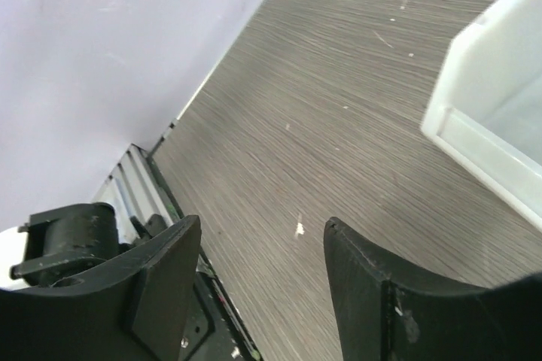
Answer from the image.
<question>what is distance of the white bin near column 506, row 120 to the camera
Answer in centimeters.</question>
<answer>22.2 centimeters.</answer>
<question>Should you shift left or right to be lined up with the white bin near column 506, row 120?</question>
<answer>Right.</answer>
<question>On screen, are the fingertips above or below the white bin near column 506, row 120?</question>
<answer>Below.</answer>
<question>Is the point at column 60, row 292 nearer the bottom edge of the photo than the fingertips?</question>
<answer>Yes.</answer>
